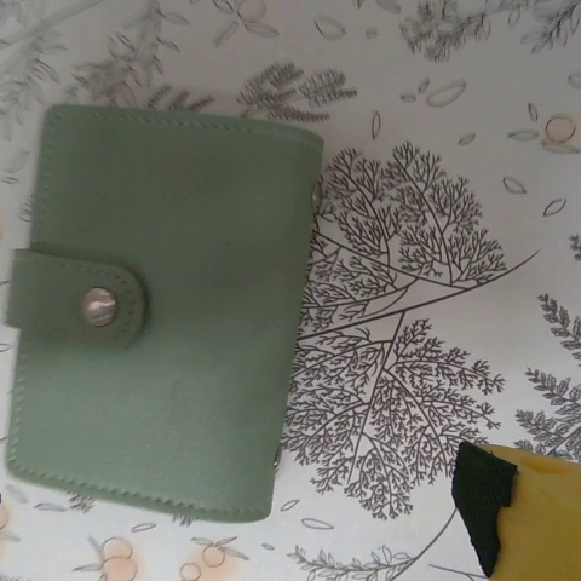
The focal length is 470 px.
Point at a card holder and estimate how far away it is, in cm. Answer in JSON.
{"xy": [156, 287], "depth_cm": 12.3}
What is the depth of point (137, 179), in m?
0.124
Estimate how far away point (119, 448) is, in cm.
12.6
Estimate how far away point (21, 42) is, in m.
0.149
